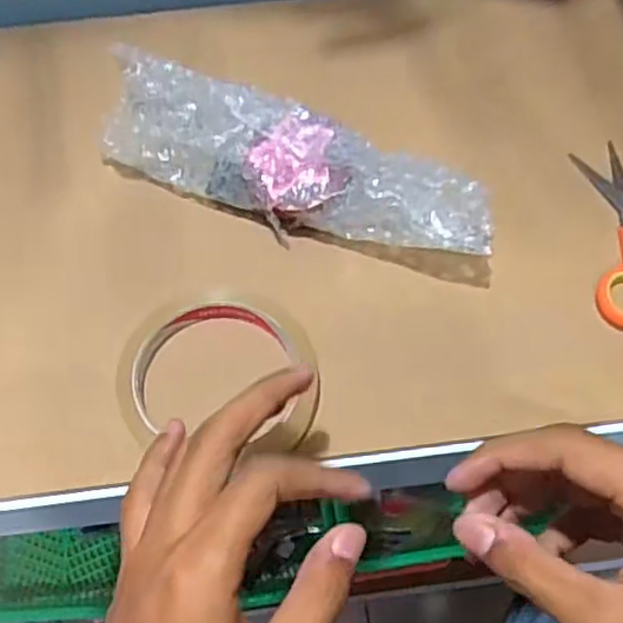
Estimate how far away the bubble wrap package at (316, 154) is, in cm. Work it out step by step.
Opposite edges: (117, 100), (492, 248)
Actual size: about 20.2 cm
Apparent size = sqrt((492 - 117)^2 + (248 - 100)^2) = 403 px
Focal length: about 740 px
Depth = focal length * actual size / apparent size = 740 * 20.2 / 403 = 37.1 cm
